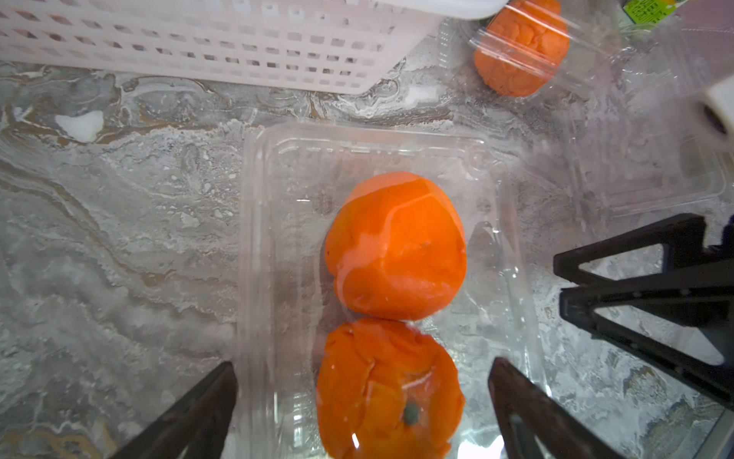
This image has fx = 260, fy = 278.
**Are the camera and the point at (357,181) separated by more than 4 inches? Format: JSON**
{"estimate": true}

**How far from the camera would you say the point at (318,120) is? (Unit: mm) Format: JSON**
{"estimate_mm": 186}

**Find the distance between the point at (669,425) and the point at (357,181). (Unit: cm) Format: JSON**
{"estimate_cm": 33.0}

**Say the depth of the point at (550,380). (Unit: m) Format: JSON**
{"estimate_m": 0.201}

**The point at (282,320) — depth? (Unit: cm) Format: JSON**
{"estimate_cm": 15.5}

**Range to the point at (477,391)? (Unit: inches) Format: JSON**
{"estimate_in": 7.2}

